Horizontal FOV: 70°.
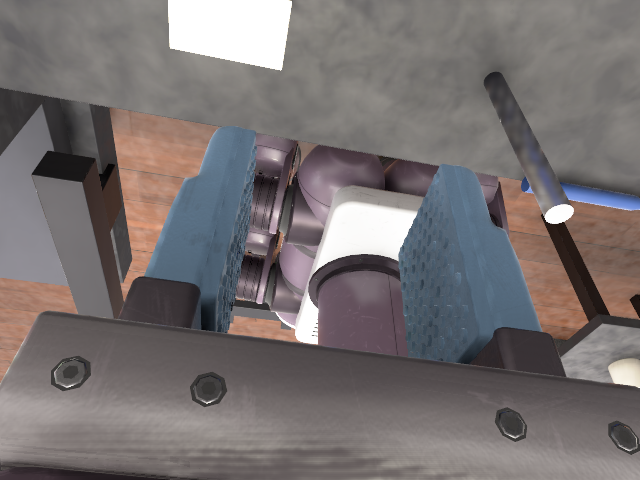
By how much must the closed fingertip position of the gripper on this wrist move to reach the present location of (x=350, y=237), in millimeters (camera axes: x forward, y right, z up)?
(603, 45, -8)

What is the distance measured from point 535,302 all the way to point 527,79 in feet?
5.66

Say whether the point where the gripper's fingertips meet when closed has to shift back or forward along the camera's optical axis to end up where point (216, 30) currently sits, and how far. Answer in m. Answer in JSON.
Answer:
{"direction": "forward", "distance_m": 0.220}

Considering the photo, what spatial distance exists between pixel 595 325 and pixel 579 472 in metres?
1.33

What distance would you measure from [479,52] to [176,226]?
0.35 metres

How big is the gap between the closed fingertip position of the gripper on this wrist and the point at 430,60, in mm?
285

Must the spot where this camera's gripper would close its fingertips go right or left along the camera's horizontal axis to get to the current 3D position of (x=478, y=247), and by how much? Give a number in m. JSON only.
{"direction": "right", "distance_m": 0.030}

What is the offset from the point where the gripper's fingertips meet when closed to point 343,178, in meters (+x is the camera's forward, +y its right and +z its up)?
(0.590, 0.033, 0.086)

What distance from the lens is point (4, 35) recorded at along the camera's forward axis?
0.36m

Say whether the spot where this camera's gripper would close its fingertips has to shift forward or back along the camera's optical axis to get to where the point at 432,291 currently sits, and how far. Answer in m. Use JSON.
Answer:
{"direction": "back", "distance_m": 0.019}

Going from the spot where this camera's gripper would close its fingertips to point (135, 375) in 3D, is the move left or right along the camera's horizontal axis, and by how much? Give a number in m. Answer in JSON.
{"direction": "left", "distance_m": 0.029}

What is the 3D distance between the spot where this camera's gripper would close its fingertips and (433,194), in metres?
0.03

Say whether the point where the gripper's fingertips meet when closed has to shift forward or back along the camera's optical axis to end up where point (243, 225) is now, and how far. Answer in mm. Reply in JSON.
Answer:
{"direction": "back", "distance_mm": 20}

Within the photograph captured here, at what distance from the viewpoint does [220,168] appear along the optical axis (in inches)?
3.98

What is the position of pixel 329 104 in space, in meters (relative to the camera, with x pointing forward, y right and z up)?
(0.398, 0.008, 0.119)

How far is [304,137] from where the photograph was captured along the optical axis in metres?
0.42

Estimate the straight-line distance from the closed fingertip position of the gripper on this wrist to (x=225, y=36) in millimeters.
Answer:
279

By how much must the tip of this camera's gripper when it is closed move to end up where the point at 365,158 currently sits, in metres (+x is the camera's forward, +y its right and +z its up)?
(0.613, 0.070, 0.122)

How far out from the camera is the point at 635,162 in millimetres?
441

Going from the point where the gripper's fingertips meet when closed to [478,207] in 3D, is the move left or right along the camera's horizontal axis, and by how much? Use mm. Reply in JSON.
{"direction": "right", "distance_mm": 33}
